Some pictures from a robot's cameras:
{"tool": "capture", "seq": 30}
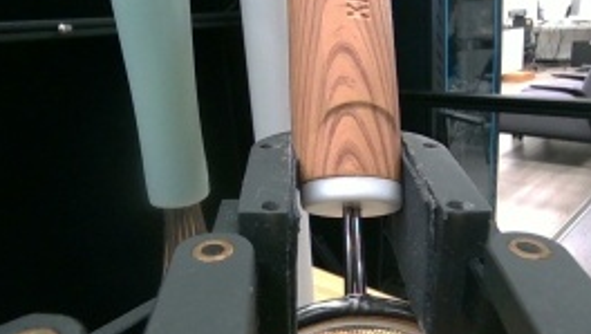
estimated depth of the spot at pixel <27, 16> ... 1016 millimeters
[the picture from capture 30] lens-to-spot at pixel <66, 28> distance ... 1038 millimeters
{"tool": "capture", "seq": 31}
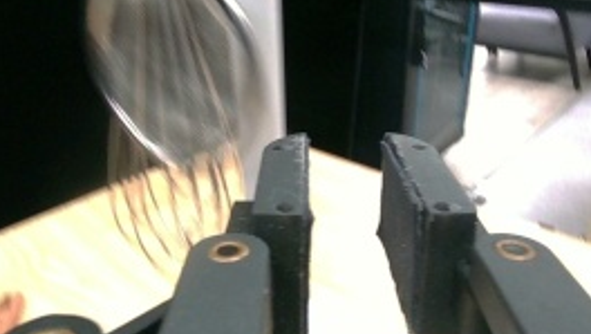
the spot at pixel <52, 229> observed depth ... 515 millimeters
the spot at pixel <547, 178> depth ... 1885 millimeters
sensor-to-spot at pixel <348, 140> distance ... 1526 millimeters
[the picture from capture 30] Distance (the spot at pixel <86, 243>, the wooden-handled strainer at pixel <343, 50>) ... 1251 millimeters
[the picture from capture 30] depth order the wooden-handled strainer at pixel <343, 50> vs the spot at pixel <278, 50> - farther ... the spot at pixel <278, 50>
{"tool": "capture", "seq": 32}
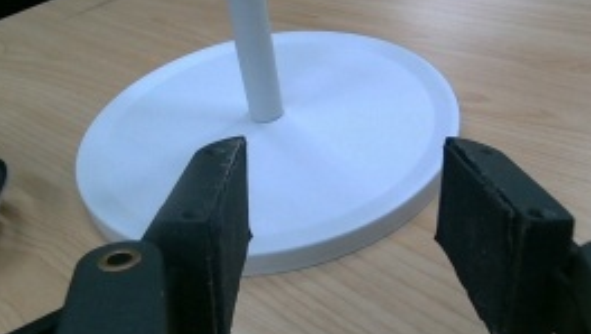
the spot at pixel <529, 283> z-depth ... 73 millimeters
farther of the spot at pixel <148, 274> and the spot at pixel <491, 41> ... the spot at pixel <491, 41>
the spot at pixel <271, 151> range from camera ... 248 millimeters
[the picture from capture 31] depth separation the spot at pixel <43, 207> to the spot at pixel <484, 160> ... 820 millimeters
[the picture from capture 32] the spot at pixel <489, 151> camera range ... 93 millimeters
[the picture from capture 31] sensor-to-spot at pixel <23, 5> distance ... 1042 millimeters
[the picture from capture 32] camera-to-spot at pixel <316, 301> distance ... 186 millimeters
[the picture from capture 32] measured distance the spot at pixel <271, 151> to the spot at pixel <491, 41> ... 186 millimeters
